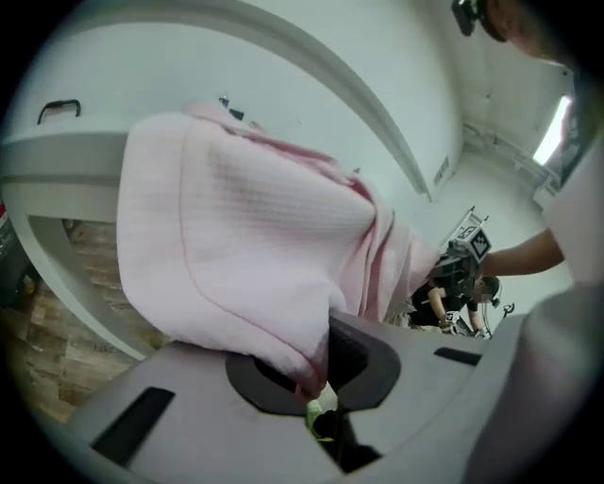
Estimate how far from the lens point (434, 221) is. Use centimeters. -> about 243.4 centimeters
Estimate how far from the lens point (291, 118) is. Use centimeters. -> about 78.3 centimeters
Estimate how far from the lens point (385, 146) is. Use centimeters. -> about 122.0 centimeters
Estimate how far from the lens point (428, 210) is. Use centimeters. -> about 254.4 centimeters
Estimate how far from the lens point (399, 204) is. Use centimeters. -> about 209.8 centimeters
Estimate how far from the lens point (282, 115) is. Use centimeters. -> about 75.1 centimeters
